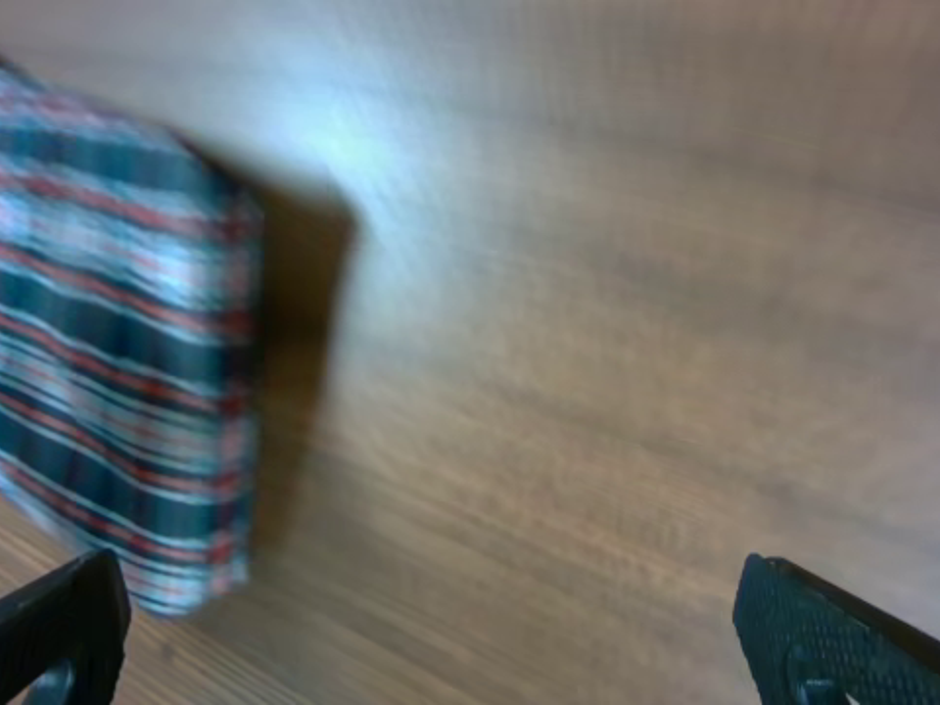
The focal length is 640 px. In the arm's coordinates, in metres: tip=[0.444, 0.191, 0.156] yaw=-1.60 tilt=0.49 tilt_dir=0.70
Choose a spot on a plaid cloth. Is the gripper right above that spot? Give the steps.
Plaid cloth: pixel (46, 257)
Spot straight below the gripper: (588, 414)
Gap right in the image ≈ -0.250 m
Gap up in the image ≈ 0.063 m
Image right, in the arm's axes = (cos(yaw), sin(yaw)) = (cos(-1.60), sin(-1.60)) = (-0.029, -1.000)
Image up, in the arm's axes = (-sin(yaw), cos(yaw)) = (1.000, -0.029)
Move = gap right × image right + gap up × image up = -0.250 × (-0.029, -1.000) + 0.063 × (1.000, -0.029) = (0.070, 0.248) m
Goal = tip + move = (0.444, 0.191) + (0.070, 0.248) = (0.514, 0.439) m
Distance to move = √(0.070² + 0.248²) = 0.258 m
Lined up (within 0.02 m)? 0.258 ≥ 0.02, so no
